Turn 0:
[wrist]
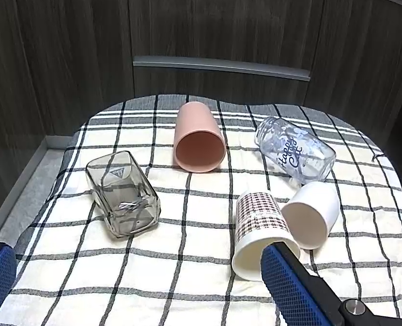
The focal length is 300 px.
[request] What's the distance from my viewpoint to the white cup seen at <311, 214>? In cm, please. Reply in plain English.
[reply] It's roughly 32.7 cm from the lens.
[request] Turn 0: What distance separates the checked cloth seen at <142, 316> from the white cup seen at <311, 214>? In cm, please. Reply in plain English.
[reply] Approximately 21.7 cm.
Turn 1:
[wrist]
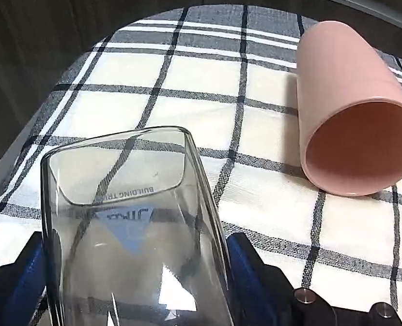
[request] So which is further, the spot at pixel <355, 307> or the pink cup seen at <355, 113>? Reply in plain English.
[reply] The pink cup seen at <355, 113> lies farther out.
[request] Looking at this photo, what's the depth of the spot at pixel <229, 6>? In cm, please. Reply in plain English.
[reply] About 30.7 cm from the camera.
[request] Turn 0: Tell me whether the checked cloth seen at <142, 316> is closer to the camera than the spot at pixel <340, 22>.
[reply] yes
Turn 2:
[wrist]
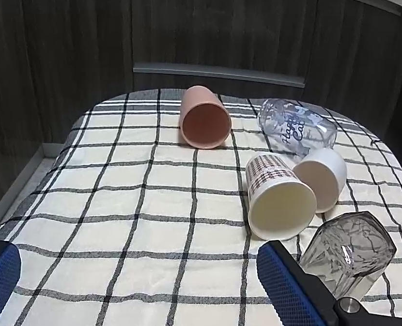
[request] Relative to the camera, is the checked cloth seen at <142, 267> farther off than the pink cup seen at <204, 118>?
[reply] no
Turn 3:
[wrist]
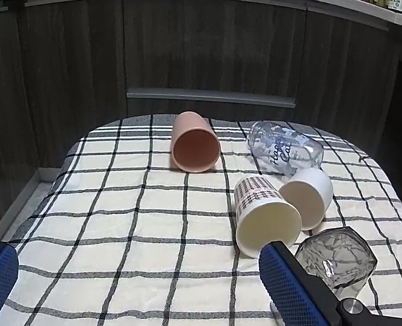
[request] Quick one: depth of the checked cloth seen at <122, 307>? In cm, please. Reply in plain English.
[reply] Somewhere near 24.9 cm.
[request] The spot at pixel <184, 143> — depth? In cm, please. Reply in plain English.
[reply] I'd say 47.3 cm.
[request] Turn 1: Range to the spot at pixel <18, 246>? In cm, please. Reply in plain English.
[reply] Roughly 13.4 cm from the viewpoint.
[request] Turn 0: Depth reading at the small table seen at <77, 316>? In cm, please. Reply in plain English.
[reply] Its depth is about 25.7 cm.
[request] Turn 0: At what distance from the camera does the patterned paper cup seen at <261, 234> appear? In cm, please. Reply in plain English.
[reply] 28.8 cm or so.
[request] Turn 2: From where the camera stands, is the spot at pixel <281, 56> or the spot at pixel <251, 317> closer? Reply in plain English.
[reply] Pretty sure it's the spot at pixel <251, 317>.
